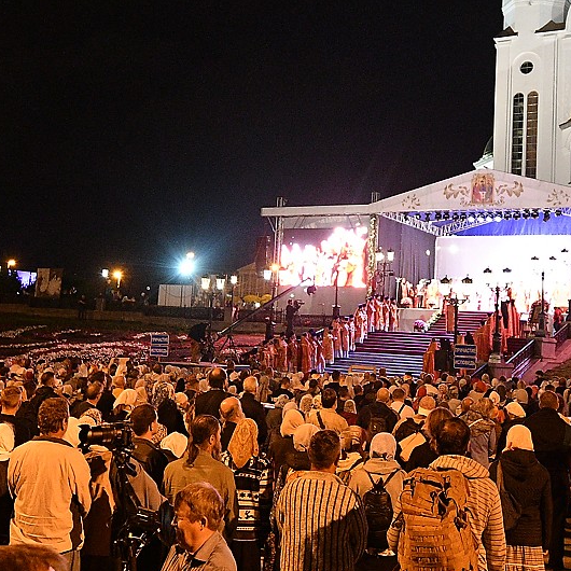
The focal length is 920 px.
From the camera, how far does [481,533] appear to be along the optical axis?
4.85 meters

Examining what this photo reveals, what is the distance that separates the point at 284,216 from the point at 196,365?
10.9m

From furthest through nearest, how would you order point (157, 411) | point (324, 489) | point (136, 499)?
point (157, 411)
point (136, 499)
point (324, 489)

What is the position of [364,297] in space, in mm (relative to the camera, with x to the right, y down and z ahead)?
(2901, 424, 33192)

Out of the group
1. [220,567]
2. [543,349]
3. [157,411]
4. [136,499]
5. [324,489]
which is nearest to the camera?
[220,567]

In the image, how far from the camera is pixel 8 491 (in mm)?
6558

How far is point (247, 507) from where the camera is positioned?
6287mm

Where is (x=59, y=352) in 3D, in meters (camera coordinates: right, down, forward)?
(-8.06, 2.37, 33.78)

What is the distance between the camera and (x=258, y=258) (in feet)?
154

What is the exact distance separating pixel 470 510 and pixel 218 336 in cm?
2668

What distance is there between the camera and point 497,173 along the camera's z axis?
101 feet

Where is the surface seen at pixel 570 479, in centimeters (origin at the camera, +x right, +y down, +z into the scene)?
(315, 214, 1009)

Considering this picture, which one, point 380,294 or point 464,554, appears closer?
point 464,554

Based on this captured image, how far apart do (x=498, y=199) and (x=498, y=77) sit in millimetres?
14296

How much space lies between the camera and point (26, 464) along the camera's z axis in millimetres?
5594

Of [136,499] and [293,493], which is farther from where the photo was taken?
[136,499]

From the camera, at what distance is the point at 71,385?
42.6 ft

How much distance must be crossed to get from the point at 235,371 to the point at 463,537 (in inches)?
752

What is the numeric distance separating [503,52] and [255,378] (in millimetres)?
33747

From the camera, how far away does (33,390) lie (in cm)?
1180

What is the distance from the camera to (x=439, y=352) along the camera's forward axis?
2573cm

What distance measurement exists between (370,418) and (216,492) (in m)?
5.95
